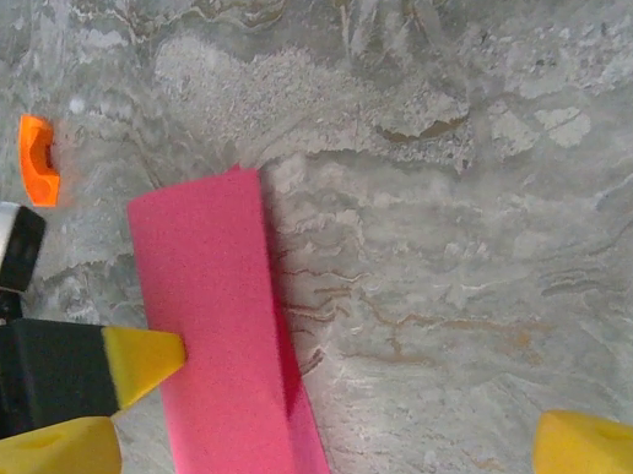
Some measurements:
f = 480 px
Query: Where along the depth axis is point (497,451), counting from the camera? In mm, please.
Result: Approx. 166 millimeters.
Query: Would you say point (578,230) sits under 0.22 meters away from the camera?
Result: Yes.
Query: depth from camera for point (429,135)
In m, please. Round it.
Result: Approx. 0.18 meters.
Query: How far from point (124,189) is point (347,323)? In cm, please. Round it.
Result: Approx. 23 centimeters.
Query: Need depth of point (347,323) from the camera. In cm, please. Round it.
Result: Approx. 21 centimeters.
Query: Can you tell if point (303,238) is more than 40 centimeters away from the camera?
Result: No.
